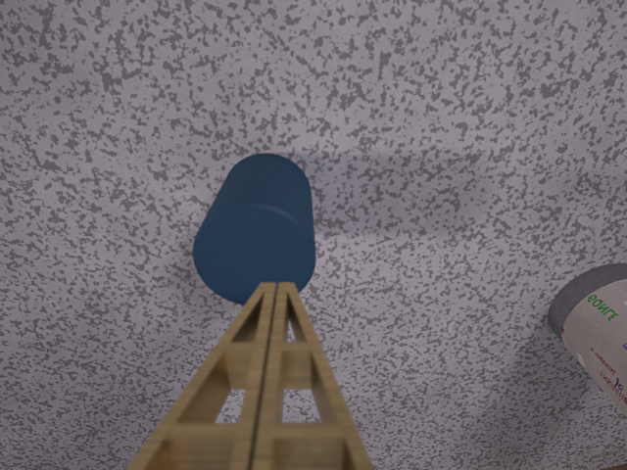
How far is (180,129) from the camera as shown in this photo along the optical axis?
17.2 cm

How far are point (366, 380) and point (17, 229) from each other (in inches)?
9.33

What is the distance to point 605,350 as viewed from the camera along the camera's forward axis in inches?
7.53

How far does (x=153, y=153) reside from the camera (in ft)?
0.58

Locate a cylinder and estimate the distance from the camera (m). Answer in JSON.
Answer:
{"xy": [258, 229], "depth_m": 0.128}

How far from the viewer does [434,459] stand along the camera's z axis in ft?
1.03

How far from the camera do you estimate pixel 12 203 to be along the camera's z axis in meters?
0.19

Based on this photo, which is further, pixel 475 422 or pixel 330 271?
pixel 475 422

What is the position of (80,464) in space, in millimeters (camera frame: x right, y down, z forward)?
(-194, 192, 300)

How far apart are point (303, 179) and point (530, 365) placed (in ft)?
0.72

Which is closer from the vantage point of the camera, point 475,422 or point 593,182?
point 593,182

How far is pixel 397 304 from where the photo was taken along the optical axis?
228mm

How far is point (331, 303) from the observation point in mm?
226

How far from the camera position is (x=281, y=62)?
159 mm

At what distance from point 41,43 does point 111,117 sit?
37 millimetres

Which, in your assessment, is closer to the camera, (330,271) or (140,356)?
(330,271)

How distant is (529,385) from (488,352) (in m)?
0.05

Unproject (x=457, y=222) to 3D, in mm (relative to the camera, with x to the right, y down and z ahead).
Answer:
(80, -7, 201)
